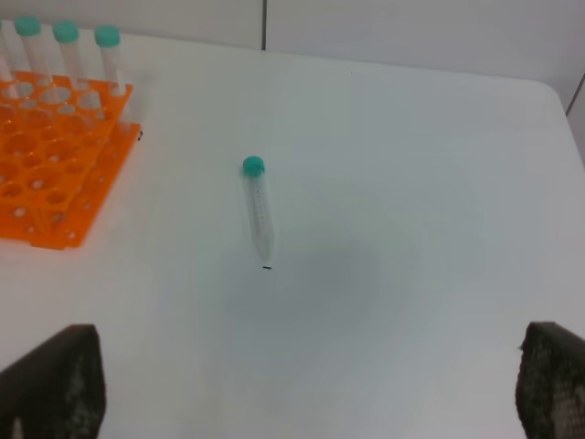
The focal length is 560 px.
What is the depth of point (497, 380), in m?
0.425
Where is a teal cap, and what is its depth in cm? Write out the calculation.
Location: (27, 25)
Opposite edges: (15, 26), (39, 26)
Size in pixels = 39 - 15 = 24 px
Physical size ~ 2.0 cm
Depth = focal length * physical size / size in pixels = 560 * 2.0 / 24 = 46.7 cm
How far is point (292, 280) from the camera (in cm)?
47.6
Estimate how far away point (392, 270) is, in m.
0.490
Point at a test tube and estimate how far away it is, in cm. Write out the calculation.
Location: (106, 34)
Opposite edges: (105, 25), (115, 95)
Size in pixels = sqrt((115 - 105)**2 + (95 - 25)**2) = 71 px
Physical size ~ 6.4 cm
Depth = focal length * physical size / size in pixels = 560 * 6.4 / 71 = 50.5 cm
